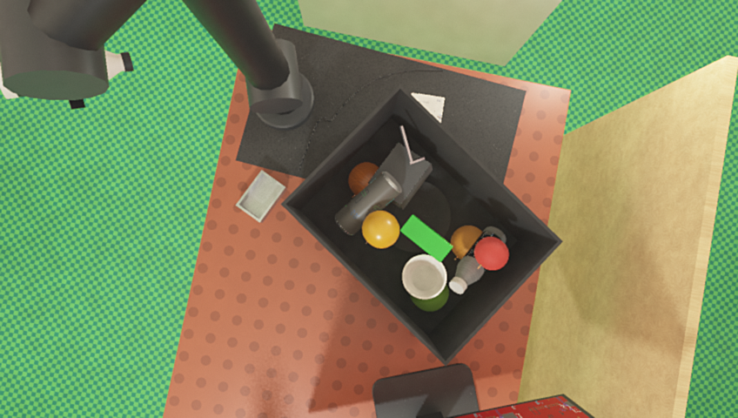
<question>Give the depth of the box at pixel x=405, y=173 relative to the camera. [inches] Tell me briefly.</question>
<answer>Maybe 37.4 inches.</answer>
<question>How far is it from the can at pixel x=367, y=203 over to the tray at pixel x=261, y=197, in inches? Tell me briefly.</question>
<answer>About 11.1 inches.</answer>
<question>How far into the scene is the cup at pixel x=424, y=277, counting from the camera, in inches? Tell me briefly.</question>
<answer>It's about 38.8 inches away.</answer>
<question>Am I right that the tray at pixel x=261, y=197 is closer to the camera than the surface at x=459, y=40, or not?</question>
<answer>yes</answer>
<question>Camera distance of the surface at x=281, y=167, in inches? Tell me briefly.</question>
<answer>The surface at x=281, y=167 sits about 42.3 inches away.</answer>
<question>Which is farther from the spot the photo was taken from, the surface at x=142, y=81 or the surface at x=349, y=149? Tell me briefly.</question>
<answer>My answer is the surface at x=142, y=81.</answer>
